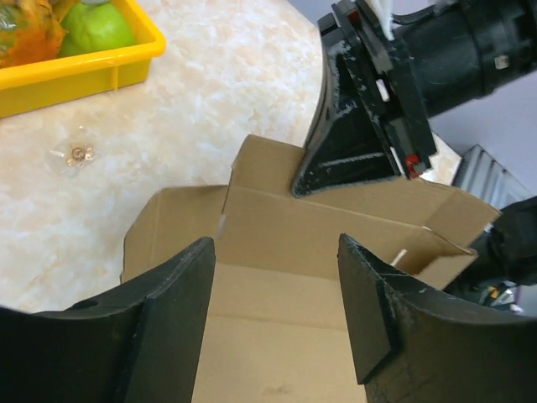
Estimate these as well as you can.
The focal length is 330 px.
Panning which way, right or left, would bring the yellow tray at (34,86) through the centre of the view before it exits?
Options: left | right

left

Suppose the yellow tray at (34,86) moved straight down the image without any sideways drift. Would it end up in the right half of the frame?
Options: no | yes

no

